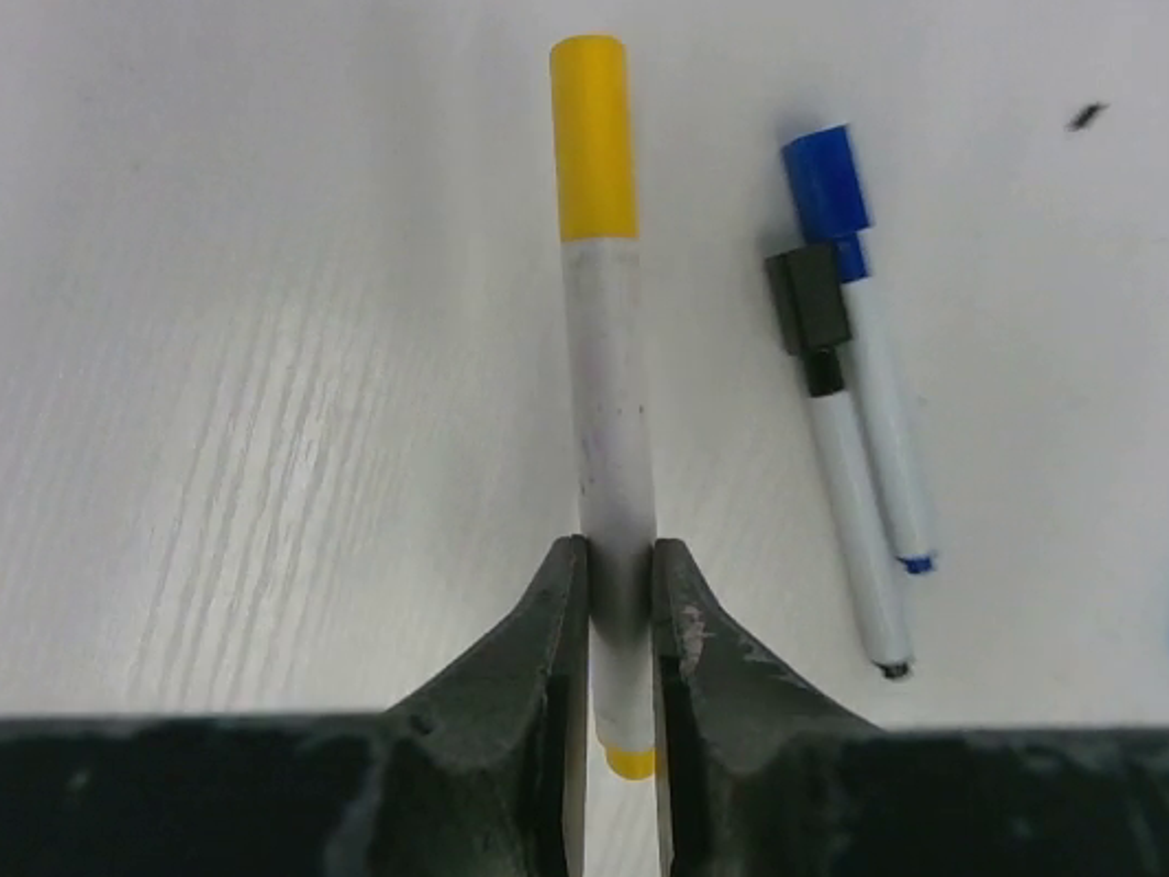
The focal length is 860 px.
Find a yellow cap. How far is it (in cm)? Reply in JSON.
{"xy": [589, 117], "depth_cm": 12.9}
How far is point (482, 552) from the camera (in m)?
0.19
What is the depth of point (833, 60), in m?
0.19
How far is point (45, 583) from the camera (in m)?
0.17
